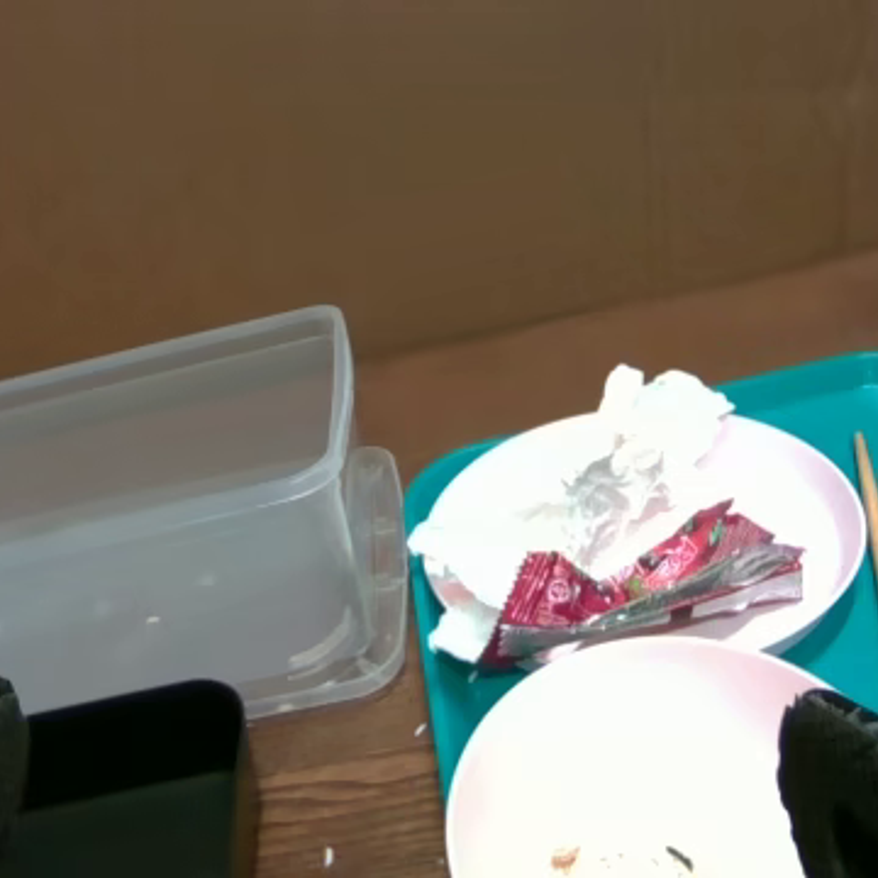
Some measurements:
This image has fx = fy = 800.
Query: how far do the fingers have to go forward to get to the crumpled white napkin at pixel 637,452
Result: 9.6 inches.
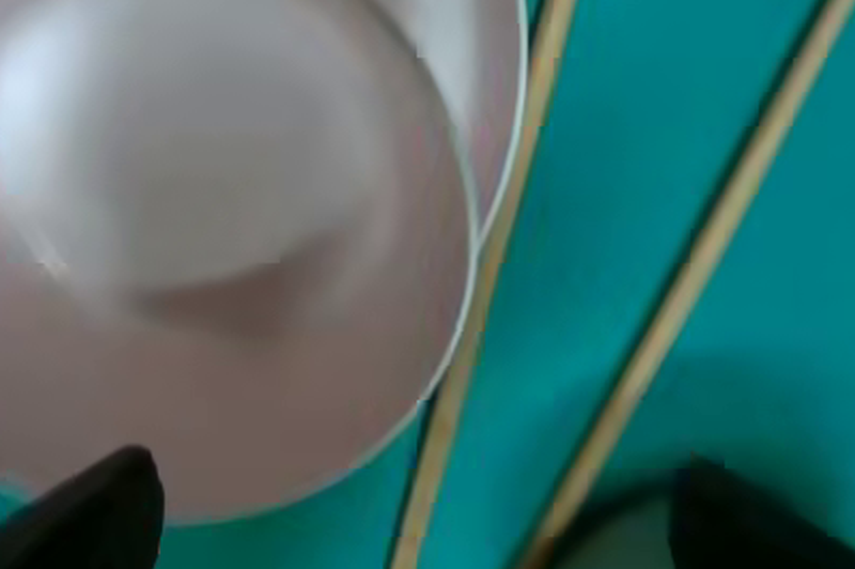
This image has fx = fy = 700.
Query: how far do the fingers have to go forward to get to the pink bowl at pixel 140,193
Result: 3.3 inches.
